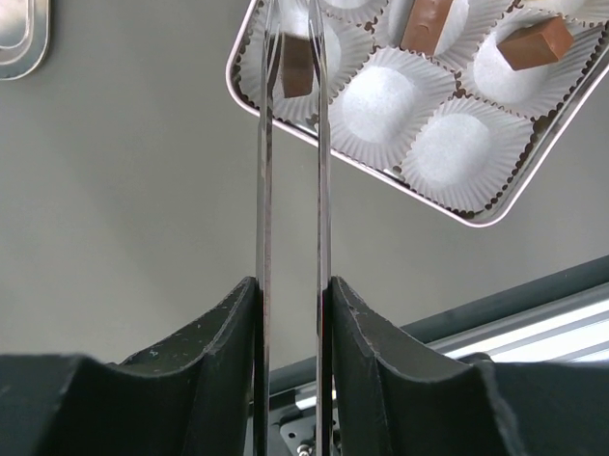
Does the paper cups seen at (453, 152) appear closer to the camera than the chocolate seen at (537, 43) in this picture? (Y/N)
N.
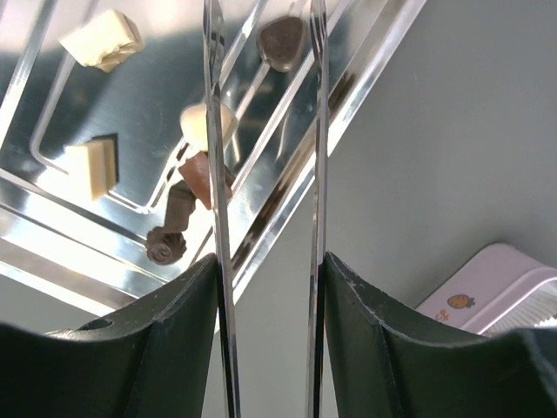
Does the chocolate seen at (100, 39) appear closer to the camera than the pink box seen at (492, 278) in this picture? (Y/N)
Y.
